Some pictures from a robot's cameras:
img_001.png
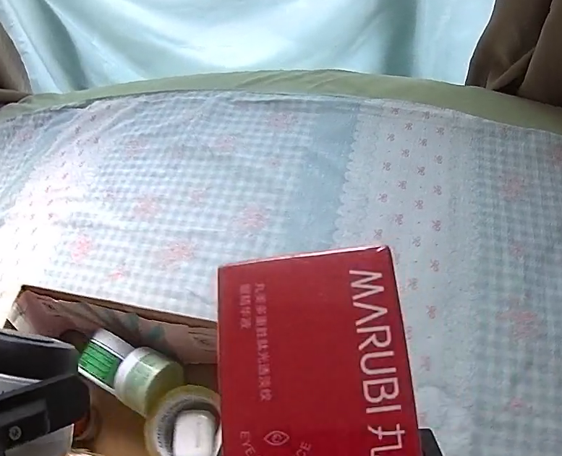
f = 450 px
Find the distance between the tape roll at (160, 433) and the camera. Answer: 40.5 cm
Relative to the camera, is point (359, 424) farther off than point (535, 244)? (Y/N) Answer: N
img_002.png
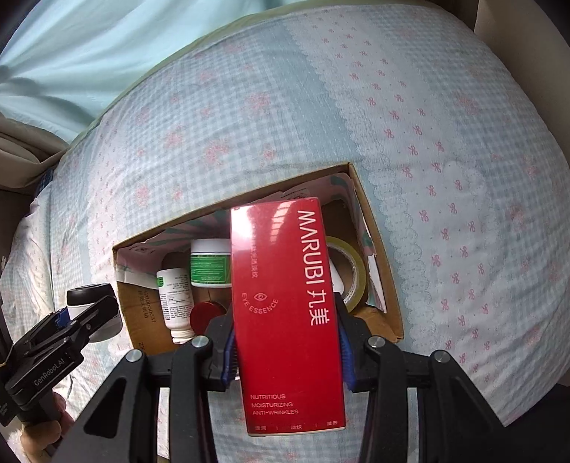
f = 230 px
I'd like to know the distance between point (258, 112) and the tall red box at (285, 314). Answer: 32.9 cm
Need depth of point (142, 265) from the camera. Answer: 28.2 cm
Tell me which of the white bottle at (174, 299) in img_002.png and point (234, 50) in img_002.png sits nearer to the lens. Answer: The white bottle at (174, 299) in img_002.png
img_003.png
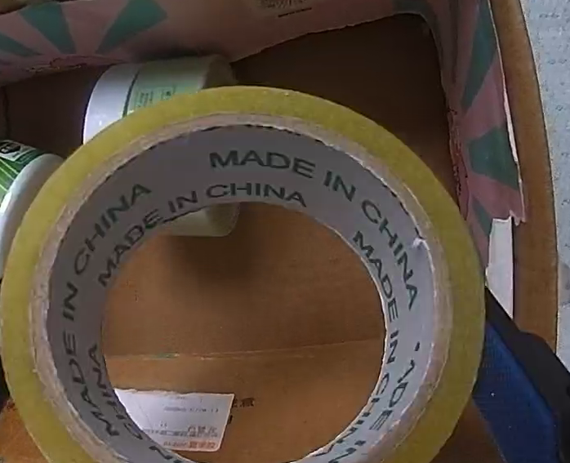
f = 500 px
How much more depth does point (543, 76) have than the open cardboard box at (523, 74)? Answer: 8.6 cm
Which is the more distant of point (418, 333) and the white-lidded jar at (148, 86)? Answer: The white-lidded jar at (148, 86)
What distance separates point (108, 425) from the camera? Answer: 8.9 cm
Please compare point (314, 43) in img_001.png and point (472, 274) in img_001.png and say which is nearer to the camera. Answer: Point (472, 274) in img_001.png
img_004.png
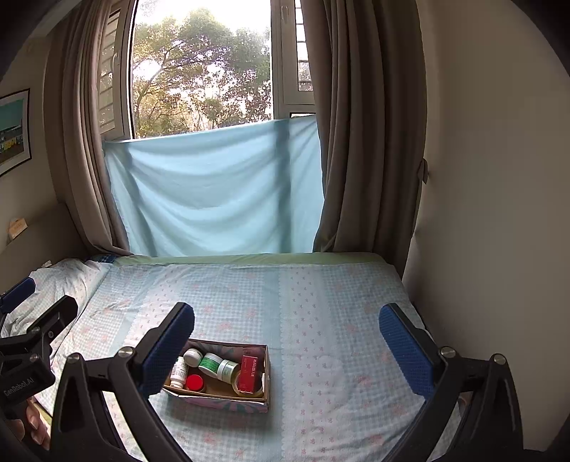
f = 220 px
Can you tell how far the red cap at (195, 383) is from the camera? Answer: 48.2 cm
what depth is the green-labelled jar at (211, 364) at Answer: 52.0 cm
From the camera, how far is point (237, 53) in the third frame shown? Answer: 19.4 cm
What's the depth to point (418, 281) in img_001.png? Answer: 48.8 cm
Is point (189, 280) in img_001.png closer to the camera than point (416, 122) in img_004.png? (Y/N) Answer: Y
